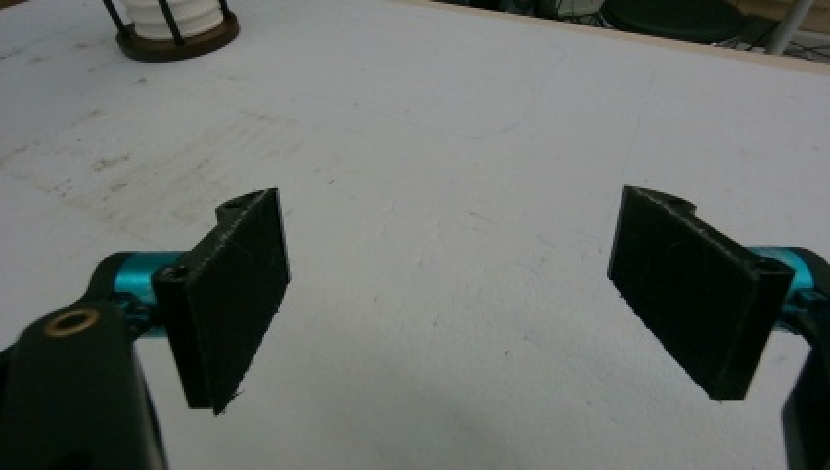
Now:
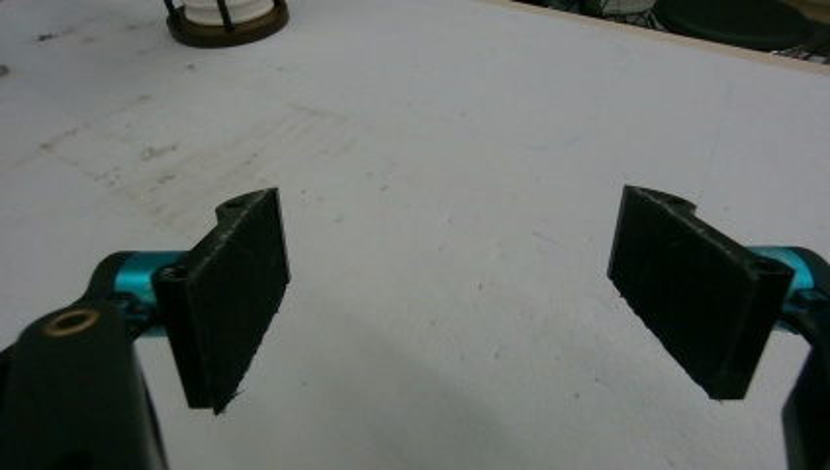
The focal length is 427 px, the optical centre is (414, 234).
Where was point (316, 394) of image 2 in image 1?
[264, 371]
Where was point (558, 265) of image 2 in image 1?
[493, 240]
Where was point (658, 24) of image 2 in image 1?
[606, 23]
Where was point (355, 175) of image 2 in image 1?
[303, 172]
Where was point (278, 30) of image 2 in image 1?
[229, 42]
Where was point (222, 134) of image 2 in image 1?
[174, 142]
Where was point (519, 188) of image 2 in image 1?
[458, 175]
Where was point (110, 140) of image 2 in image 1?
[61, 154]
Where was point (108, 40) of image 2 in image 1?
[57, 59]
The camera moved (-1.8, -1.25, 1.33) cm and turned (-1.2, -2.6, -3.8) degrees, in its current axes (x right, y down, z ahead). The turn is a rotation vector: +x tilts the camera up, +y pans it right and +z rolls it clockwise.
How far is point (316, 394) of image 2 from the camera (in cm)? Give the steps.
Same point in image 1: (264, 371)
Lens distortion: small
With the camera's turn undone = (264, 371) rotated by (1.2, 2.6, 3.8) degrees = (278, 350)
Parallax in y = 350 - 394 = -44 px
Pixels from centre = 350 - 234 = 116 px
Depth = (focal length * move down - pixels from centre * move ahead) / parallax = (427 * (-1.25) - 116 * 1.33) / (-44) = (-533.75 - 154.28) / (-44) = -688.03 / (-44) = 15.6 cm
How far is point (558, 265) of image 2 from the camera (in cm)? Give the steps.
Same point in image 1: (493, 240)
Lens distortion: small
With the camera's turn undone = (493, 240) rotated by (1.2, 2.6, 3.8) degrees = (513, 237)
Parallax in x = 513 - 558 = -45 px
Pixels from centre = 513 - 414 = 99 px
Depth = (focal length * move right - pixels from centre * move ahead) / parallax = (427 * (-1.8) - 99 * 1.33) / (-45) = (-768.6 - 131.67) / (-45) = -900.27 / (-45) = 20.0 cm
